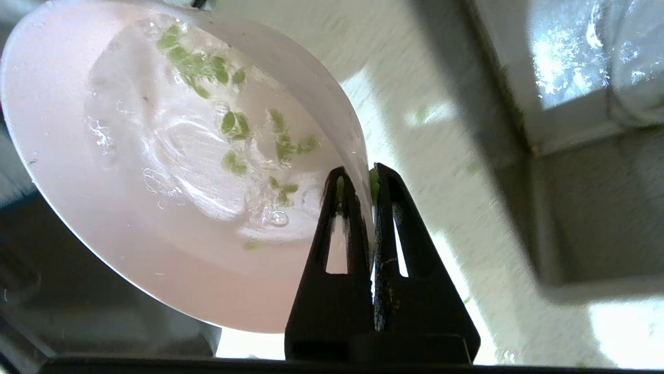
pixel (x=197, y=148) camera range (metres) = 0.171
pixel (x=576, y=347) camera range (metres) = 0.277
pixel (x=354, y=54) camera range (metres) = 0.210
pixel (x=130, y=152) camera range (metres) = 0.174
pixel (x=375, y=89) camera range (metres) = 0.219
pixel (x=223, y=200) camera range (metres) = 0.186
